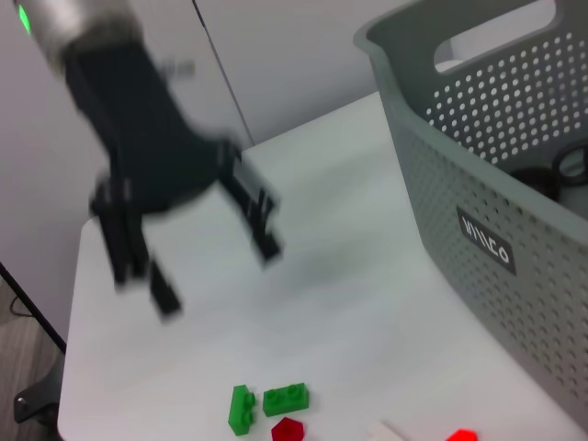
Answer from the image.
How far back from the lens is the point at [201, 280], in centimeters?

56 cm

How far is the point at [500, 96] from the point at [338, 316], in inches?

9 in

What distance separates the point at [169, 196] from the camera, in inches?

13 in

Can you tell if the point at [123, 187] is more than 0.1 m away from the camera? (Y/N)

Y

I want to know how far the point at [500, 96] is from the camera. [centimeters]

48 cm

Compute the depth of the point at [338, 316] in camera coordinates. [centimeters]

45 cm

